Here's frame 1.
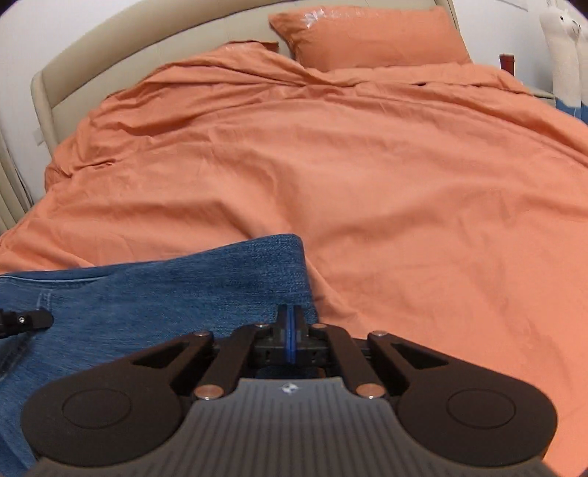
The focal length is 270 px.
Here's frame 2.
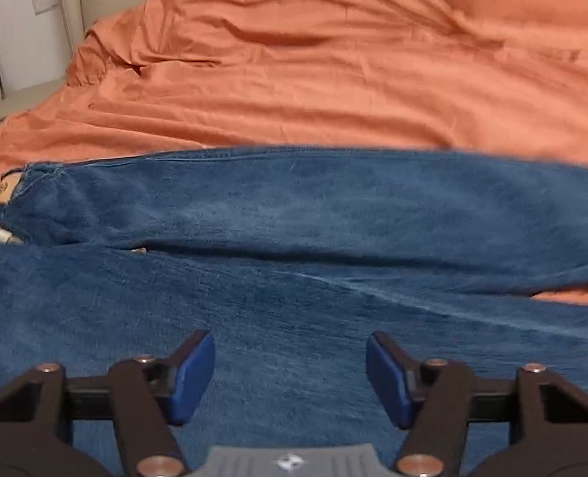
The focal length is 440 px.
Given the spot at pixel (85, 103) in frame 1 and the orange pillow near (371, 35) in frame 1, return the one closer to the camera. the orange pillow near (371, 35) in frame 1
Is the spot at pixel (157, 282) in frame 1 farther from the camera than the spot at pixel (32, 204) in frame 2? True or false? false
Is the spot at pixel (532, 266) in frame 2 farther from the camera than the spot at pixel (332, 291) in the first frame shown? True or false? true
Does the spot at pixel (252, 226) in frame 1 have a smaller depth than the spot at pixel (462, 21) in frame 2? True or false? true
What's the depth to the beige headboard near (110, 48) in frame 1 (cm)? 68.5 centimeters
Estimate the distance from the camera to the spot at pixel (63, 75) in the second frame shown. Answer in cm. 147.7 centimeters
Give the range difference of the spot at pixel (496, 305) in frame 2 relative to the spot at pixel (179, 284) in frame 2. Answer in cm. -4.5 centimeters
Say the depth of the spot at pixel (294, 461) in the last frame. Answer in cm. 5.8 centimeters
